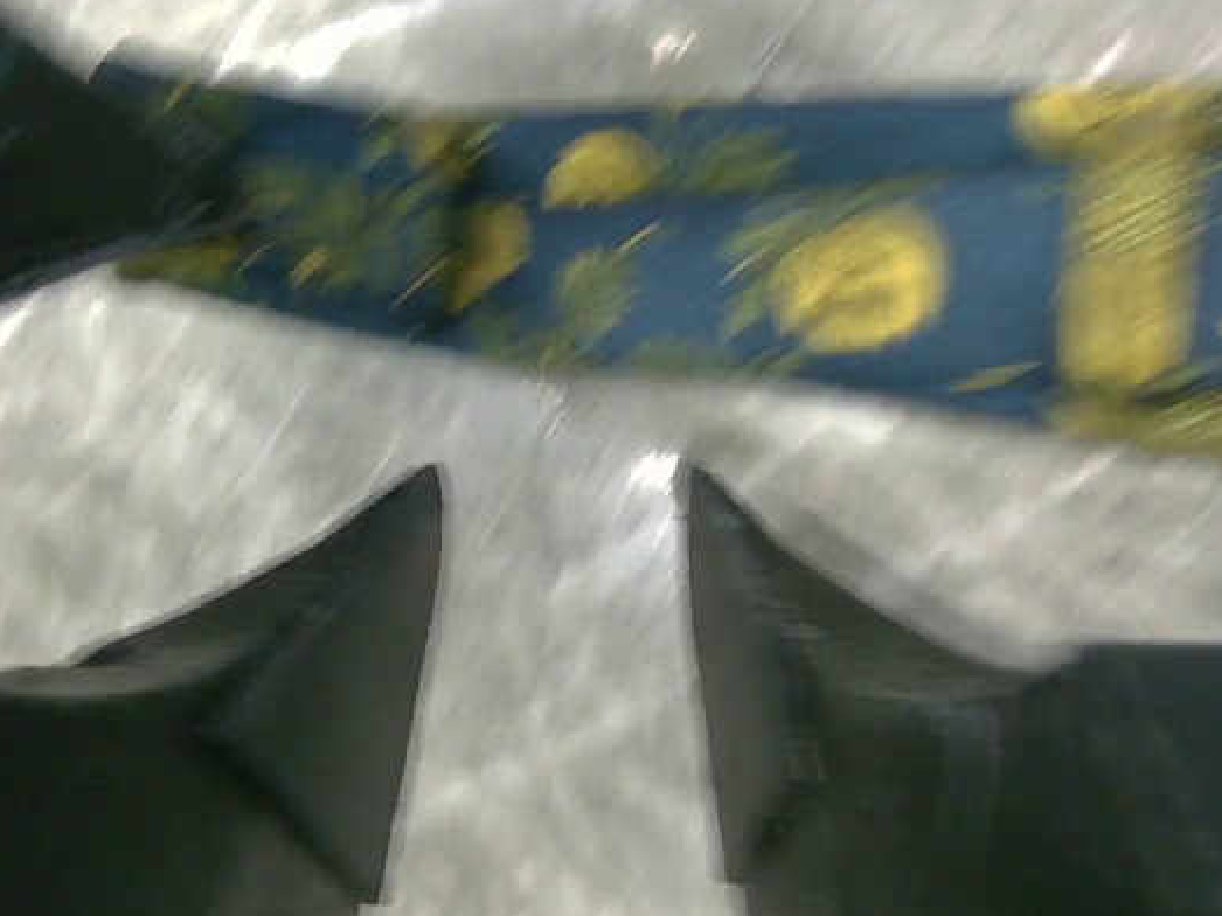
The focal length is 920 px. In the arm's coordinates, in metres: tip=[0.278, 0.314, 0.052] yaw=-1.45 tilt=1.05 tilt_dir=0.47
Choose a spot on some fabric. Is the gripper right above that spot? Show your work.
Fabric: pixel (1080, 260)
Spot straight below the gripper: (670, 484)
Gap right in the image ≈ 0.074 m
Gap up in the image ≈ 0.035 m
Image right, in the arm's axes = (cos(yaw), sin(yaw)) = (cos(-1.45), sin(-1.45)) = (0.121, -0.993)
Image up, in the arm's axes = (-sin(yaw), cos(yaw)) = (0.993, 0.121)
Move = gap right · image right + gap up · image up = 0.074 · (0.121, -0.993) + 0.035 · (0.993, 0.121) = (0.044, -0.069) m
Target = tip + move = (0.278, 0.314) + (0.044, -0.069) = (0.322, 0.245) m
Distance to move = √(0.044² + (-0.069)²) = 0.082 m
Lined up (within 0.02 m)? 0.082 ≥ 0.02, so no
